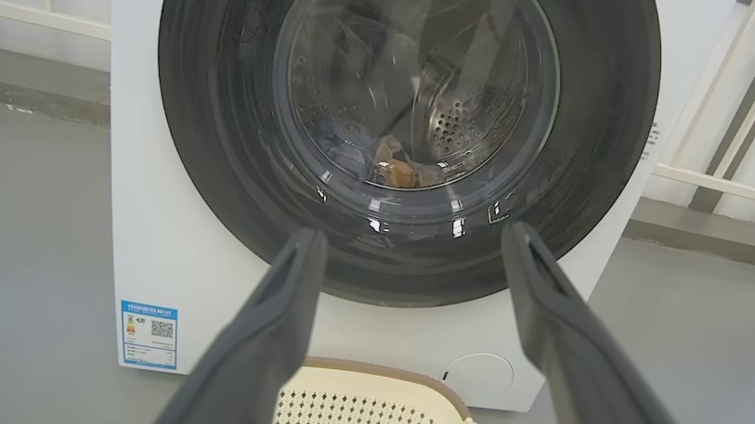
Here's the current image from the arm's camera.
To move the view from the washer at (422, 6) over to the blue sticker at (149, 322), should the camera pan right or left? left
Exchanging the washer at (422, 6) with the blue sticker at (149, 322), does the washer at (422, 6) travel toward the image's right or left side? left
